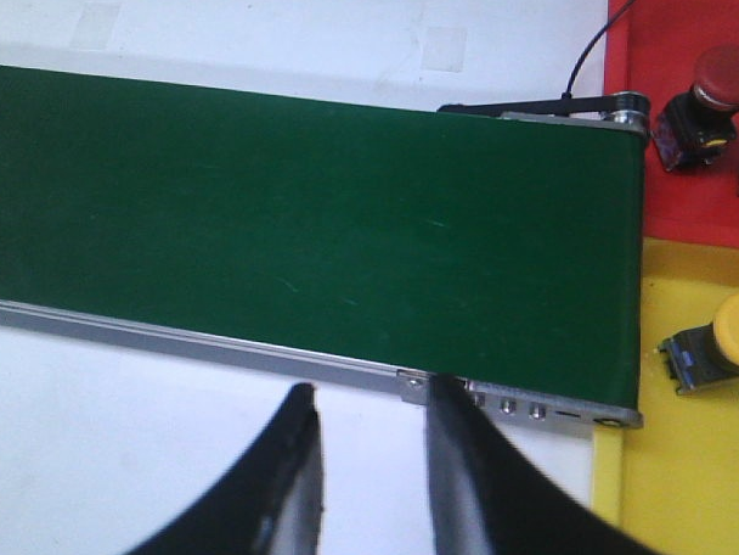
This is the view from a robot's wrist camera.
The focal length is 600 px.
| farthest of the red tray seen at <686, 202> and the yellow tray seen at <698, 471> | The red tray. |
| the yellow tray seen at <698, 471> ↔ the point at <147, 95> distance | 37.4 centimeters. |
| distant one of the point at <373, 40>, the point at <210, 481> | The point at <373, 40>. |
